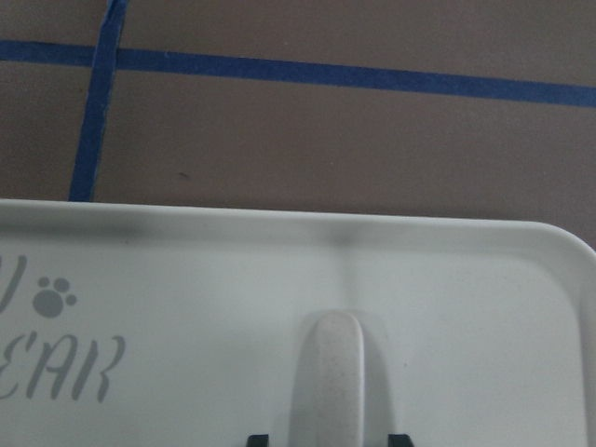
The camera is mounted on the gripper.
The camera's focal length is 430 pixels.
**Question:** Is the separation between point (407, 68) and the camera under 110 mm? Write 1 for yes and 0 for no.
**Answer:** 0

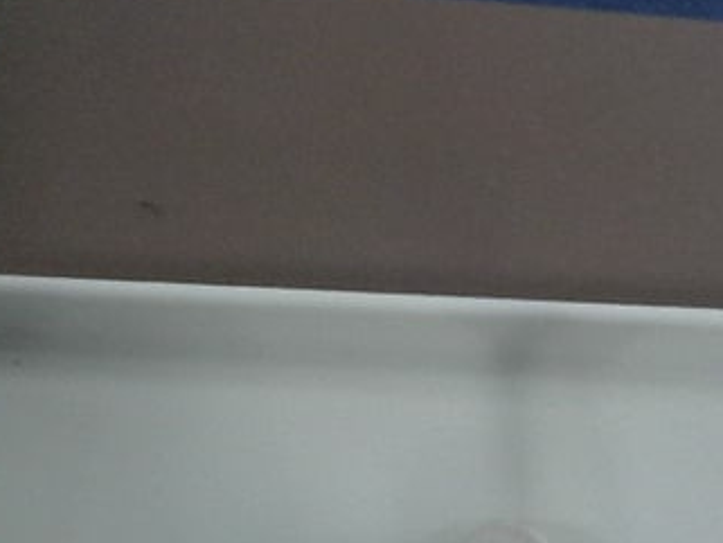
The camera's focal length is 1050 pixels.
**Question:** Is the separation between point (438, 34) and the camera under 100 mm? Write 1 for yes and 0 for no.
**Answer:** 0

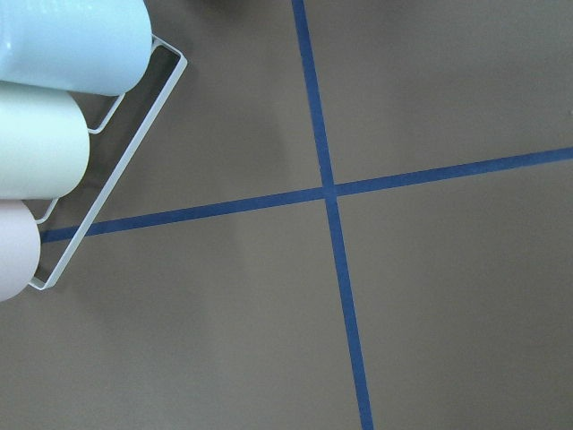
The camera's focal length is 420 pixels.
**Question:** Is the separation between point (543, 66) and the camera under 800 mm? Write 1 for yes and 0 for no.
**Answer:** 1

